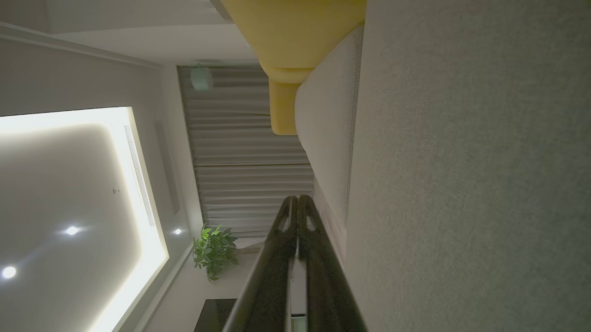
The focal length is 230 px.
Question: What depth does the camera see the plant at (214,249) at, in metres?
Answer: About 3.45 metres.

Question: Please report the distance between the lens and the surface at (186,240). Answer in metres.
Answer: About 4.16 metres.

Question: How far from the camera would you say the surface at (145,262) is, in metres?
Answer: About 3.27 metres.

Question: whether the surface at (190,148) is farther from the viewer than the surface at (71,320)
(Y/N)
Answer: Y.

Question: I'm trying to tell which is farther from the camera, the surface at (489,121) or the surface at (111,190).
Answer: The surface at (111,190).

